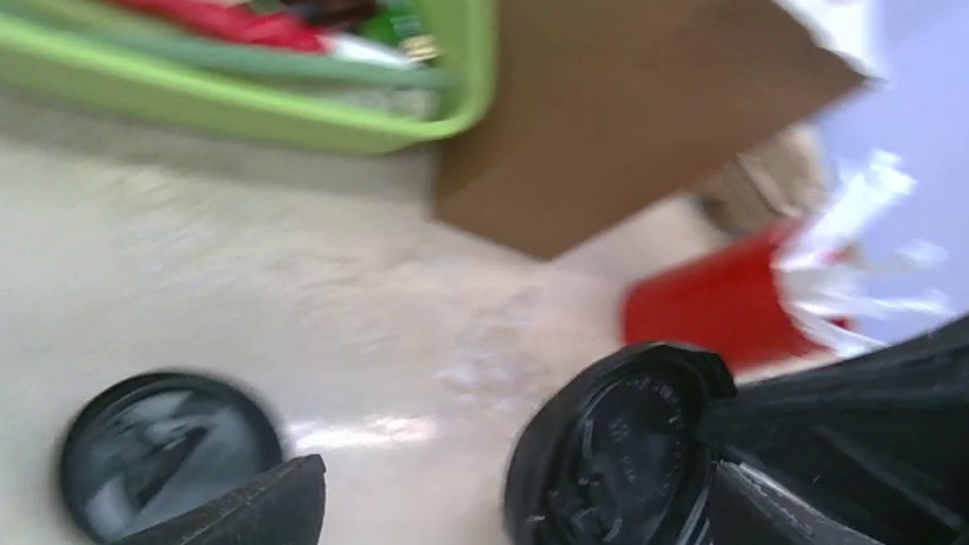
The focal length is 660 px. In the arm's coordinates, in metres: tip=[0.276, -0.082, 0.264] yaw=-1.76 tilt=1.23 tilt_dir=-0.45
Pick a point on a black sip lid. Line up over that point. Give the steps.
Black sip lid: pixel (614, 488)
Where the gripper would land: (239, 521)
Offset right in the picture ≈ 0.049 m
Offset up in the picture ≈ 0.000 m
Picture right, in the arm's axes = (cos(yaw), sin(yaw)) = (cos(-1.76), sin(-1.76)) = (-0.188, -0.982)
Picture up, in the arm's axes = (-sin(yaw), cos(yaw)) = (0.982, -0.188)
Move = offset right × picture right + offset up × picture up = 0.049 × (-0.188, -0.982) + 0.000 × (0.982, -0.188) = (-0.009, -0.048) m
Target = tip + move = (0.276, -0.082) + (-0.009, -0.048) = (0.267, -0.130) m
Distance to move = √((-0.009)² + (-0.048)²) = 0.049 m
Lined up before the move (within 0.02 m)? 0.049 ≥ 0.02, so no
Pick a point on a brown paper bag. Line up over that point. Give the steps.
Brown paper bag: pixel (623, 86)
Where the gripper would land: (239, 521)
Offset right in the picture ≈ 0.112 m
Offset up in the picture ≈ 0.209 m
Picture right, in the arm's axes = (cos(yaw), sin(yaw)) = (cos(-1.76), sin(-1.76)) = (-0.188, -0.982)
Picture up, in the arm's axes = (-sin(yaw), cos(yaw)) = (0.982, -0.188)
Move = offset right × picture right + offset up × picture up = 0.112 × (-0.188, -0.982) + 0.209 × (0.982, -0.188) = (0.184, -0.149) m
Target = tip + move = (0.276, -0.082) + (0.184, -0.149) = (0.460, -0.231) m
Distance to move = √(0.184² + (-0.149)²) = 0.237 m
Lined up before the move (within 0.02 m)? 0.237 ≥ 0.02, so no
